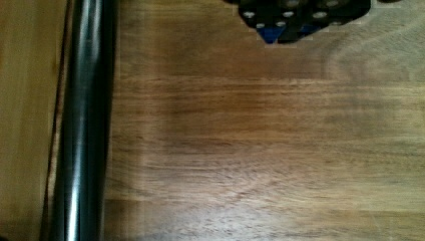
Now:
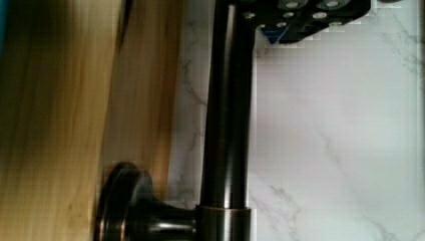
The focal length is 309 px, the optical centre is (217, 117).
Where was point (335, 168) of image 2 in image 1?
out of view
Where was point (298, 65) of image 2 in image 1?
out of view
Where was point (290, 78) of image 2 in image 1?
out of view
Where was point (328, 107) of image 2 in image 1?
out of view
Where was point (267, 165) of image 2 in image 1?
out of view
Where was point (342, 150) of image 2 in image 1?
out of view
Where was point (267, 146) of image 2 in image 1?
out of view
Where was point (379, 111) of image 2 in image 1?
out of view
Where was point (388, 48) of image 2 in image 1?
out of view
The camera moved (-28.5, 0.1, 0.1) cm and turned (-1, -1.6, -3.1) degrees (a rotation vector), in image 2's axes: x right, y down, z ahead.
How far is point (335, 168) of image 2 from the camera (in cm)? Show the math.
Match in image 1: out of view, so can't triangulate
Estimated depth ≈ 21.3 cm
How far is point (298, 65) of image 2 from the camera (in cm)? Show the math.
Match in image 1: out of view, so can't triangulate
Estimated depth ≈ 22.7 cm
